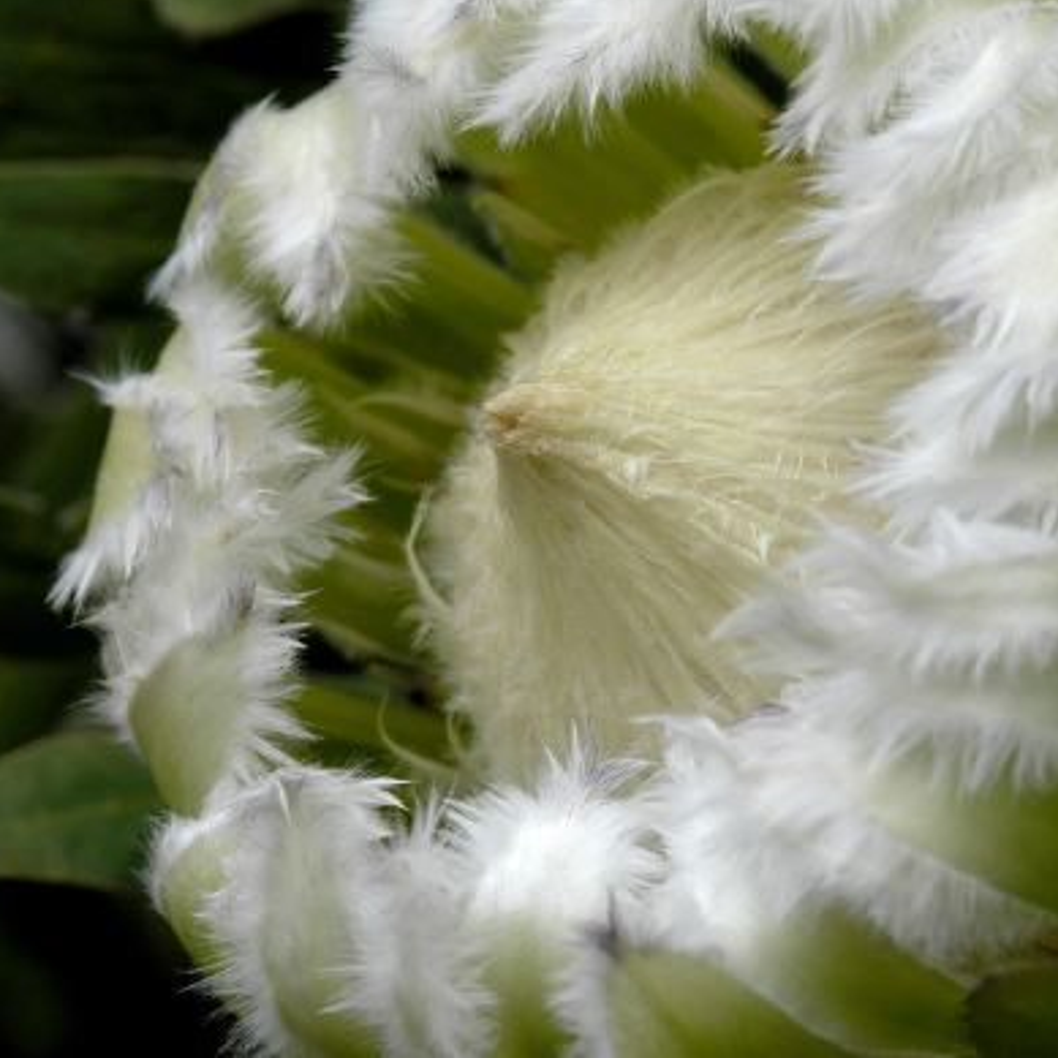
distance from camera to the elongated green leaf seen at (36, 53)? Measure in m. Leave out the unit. 0.212
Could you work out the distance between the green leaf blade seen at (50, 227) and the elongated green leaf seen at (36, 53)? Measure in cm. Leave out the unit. 1.7
